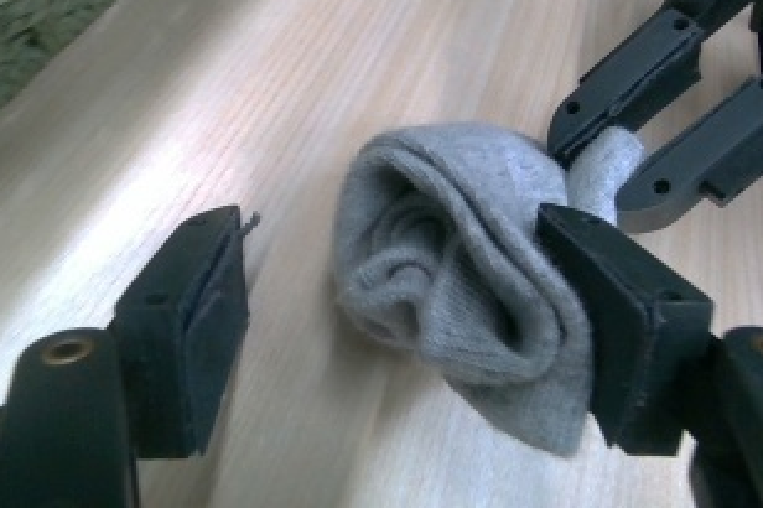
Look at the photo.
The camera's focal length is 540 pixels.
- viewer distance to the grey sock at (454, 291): 7.9 cm
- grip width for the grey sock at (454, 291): 3.5 cm
